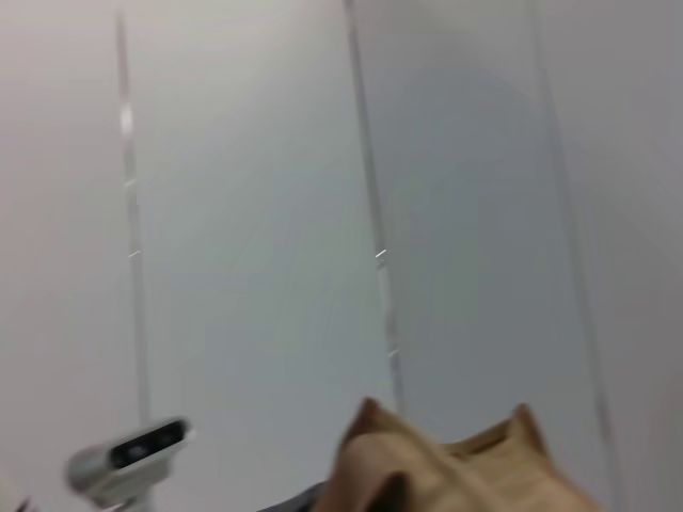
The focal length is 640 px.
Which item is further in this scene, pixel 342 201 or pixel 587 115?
pixel 342 201

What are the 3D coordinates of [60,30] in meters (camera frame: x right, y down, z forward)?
(-0.384, -0.303, 0.869)

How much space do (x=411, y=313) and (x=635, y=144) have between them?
374 mm

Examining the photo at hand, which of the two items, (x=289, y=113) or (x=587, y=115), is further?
(x=289, y=113)

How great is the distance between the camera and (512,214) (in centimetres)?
81.5

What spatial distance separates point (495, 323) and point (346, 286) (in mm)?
225

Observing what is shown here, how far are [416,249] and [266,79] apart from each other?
0.333 m

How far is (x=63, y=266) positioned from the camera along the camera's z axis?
2.680 ft

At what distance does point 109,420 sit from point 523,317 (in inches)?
20.72

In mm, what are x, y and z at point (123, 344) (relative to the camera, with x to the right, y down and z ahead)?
(-285, 110, 823)

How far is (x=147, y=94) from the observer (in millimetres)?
890

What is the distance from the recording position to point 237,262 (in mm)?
889

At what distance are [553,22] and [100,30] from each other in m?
0.591

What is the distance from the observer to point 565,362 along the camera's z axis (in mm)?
764

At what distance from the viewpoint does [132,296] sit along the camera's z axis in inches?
32.94

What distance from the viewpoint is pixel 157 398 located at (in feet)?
2.706

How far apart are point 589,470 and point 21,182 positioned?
2.506ft

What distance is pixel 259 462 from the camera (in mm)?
853

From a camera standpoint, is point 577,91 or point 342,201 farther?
point 342,201

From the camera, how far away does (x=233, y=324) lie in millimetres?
873

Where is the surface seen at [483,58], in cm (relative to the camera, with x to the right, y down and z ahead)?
(17.6, -26.1, 84.9)
